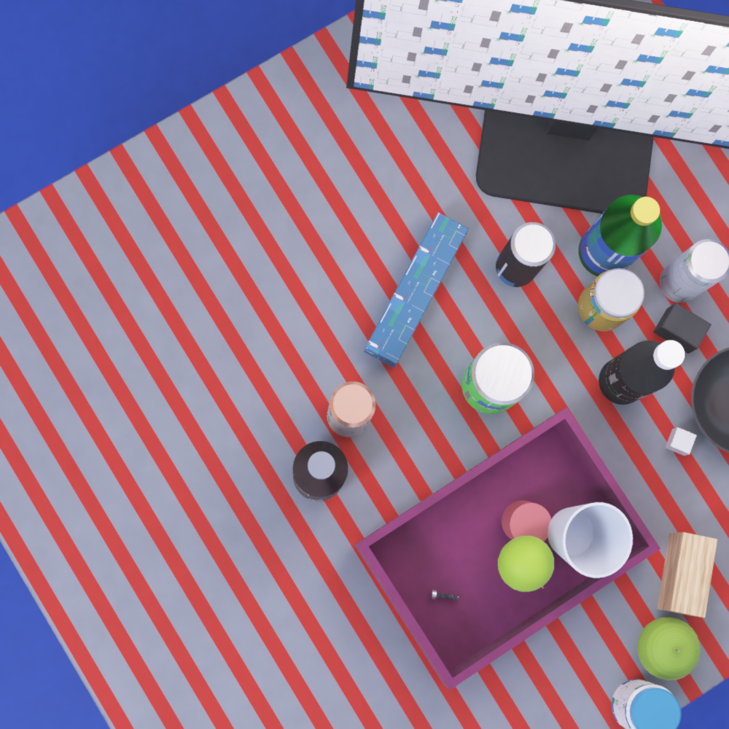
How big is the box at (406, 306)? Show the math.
Actual span ≈ 19.9 cm
Endpoints: (378, 360), (453, 220)
Apparent span = sqrt((453 - 378)^2 + (360 - 220)^2) = 159 px
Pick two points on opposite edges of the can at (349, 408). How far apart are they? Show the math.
Actual span ≈ 5.2 cm
Endpoints: (330, 399), (370, 419)
Apparent span = sqrt((370 - 330)^2 + (419 - 399)^2) = 45 px
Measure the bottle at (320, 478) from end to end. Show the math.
Actual span ≈ 7.2 cm
Endpoints: (320, 441), (320, 501)
Apparent span = 501 - 441 = 60 px
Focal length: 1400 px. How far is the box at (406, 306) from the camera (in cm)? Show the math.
Depth = focal length * actual span / apparent span = 1400 * 19.9 / 159 = 175.2 cm
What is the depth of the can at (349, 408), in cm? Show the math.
Depth = focal length * actual span / apparent span = 1400 * 5.2 / 45 = 161.8 cm
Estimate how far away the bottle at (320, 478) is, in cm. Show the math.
Depth = focal length * actual span / apparent span = 1400 * 7.2 / 60 = 168.0 cm
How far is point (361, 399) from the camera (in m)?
1.604
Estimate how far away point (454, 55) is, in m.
1.543
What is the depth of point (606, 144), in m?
1.791
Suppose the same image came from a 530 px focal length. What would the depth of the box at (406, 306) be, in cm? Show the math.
Depth = focal length * actual span / apparent span = 530 * 19.9 / 159 = 66.3 cm
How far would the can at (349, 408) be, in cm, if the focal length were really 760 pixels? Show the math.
Depth = focal length * actual span / apparent span = 760 * 5.2 / 45 = 87.8 cm
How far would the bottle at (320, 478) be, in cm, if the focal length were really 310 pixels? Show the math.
Depth = focal length * actual span / apparent span = 310 * 7.2 / 60 = 37.2 cm
